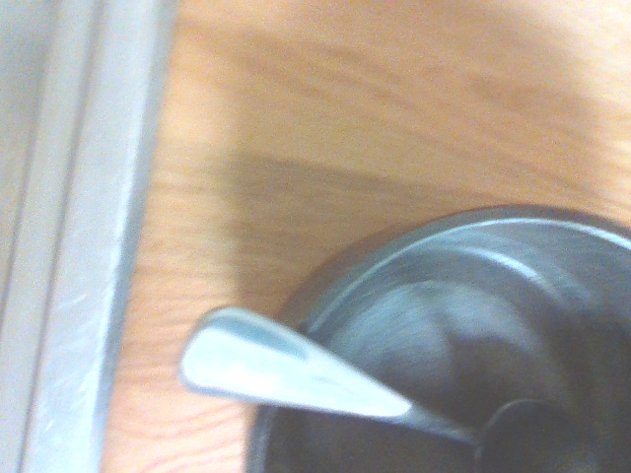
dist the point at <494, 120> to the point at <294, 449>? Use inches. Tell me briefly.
~6.1 inches
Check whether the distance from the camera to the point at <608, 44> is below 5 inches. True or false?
False.
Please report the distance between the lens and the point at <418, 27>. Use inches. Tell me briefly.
9.8 inches from the camera.
